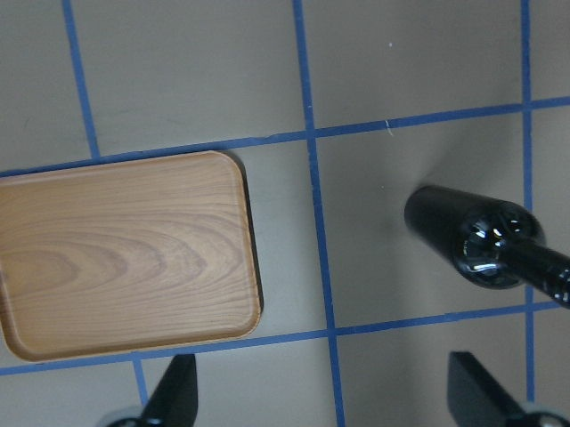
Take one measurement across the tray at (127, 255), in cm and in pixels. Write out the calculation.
Actual size ≈ 22.7 cm
Edges: (111, 163), (135, 349)
Size in pixels = √((135 - 111)² + (349 - 163)²) = 188 px
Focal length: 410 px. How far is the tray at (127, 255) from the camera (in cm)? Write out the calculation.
Depth = focal length · actual size / size in pixels = 410 · 22.7 / 188 = 49.5 cm
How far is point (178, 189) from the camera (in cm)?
47.2
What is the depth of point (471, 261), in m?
0.321
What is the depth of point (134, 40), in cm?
44.5
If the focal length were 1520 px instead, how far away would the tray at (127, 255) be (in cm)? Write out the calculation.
Depth = focal length · actual size / size in pixels = 1520 · 22.7 / 188 = 183.5 cm
